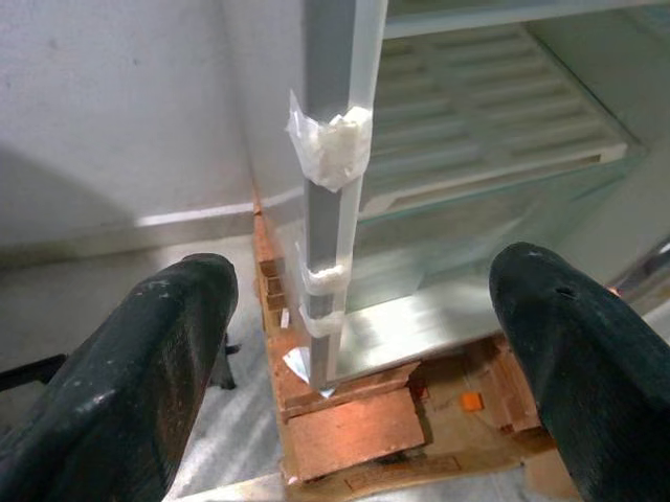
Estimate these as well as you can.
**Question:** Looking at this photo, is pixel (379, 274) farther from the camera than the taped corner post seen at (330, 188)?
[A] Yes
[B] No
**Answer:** A

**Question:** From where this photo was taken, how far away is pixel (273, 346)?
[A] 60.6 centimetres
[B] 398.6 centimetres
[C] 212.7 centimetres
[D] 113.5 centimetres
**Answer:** A

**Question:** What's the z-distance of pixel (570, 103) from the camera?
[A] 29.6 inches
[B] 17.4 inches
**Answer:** B

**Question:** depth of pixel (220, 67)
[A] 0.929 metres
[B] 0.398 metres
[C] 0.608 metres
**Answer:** C

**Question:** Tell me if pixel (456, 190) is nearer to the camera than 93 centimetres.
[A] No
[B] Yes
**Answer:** B

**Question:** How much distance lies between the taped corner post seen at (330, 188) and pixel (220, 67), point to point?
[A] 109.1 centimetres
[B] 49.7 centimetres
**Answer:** B

